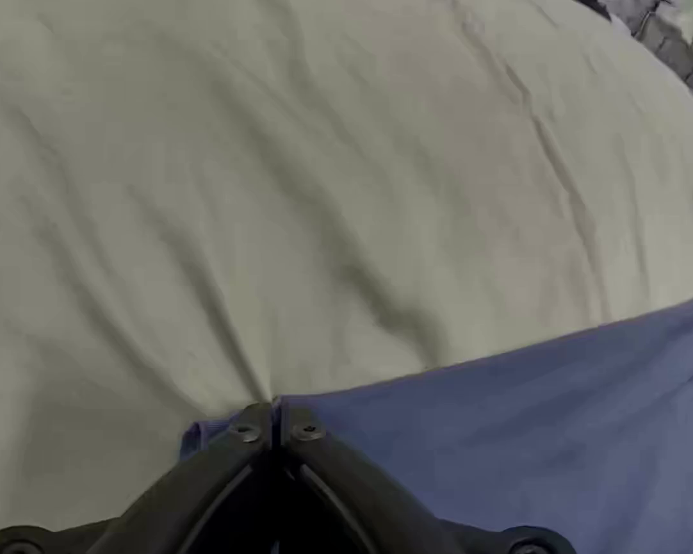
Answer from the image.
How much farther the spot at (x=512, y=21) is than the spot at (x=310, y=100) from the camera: 15.4 cm.
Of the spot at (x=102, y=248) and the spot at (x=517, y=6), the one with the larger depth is the spot at (x=517, y=6).
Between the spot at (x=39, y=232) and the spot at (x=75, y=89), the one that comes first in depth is the spot at (x=39, y=232).
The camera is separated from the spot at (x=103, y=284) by 9.4 cm.
